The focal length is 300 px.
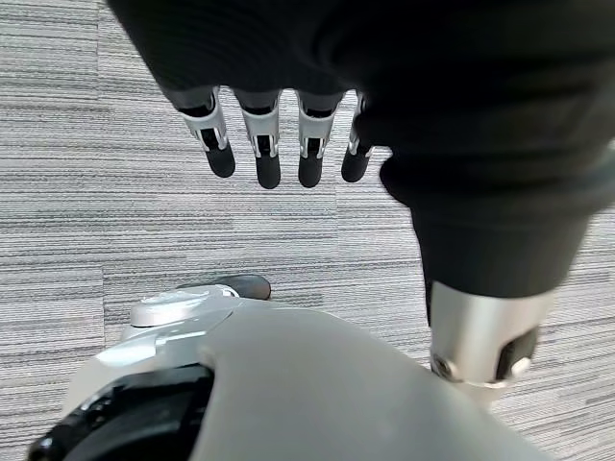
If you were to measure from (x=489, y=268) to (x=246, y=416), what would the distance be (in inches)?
2.69

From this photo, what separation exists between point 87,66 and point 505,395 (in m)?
1.096

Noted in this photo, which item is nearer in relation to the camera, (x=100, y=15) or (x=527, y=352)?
(x=527, y=352)

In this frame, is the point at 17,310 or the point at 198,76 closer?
the point at 198,76

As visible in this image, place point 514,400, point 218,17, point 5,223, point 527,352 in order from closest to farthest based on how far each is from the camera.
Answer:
point 218,17, point 527,352, point 5,223, point 514,400

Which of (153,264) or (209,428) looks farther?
(153,264)

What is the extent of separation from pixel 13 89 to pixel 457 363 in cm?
75.1

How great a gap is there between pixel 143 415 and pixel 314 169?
16.2cm

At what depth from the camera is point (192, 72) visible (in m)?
0.075

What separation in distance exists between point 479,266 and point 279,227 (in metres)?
0.554

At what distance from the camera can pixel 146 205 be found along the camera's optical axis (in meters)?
0.549

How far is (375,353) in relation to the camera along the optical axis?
101 mm

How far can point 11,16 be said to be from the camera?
1.637 ft

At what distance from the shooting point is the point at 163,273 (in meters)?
0.556

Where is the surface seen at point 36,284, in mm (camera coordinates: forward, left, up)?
(510, 472, -63)

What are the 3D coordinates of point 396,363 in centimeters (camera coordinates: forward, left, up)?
(9.6, -2.6, -3.7)

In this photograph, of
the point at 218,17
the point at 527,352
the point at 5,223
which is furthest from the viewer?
the point at 5,223

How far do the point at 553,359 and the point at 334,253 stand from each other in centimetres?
61.9

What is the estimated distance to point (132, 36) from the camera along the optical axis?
0.227 feet

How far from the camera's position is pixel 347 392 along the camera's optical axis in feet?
0.272

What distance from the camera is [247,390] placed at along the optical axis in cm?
8.7

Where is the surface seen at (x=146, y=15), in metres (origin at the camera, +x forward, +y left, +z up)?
(0.061, 0.034, 0.047)

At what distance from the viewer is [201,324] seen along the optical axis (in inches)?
6.01
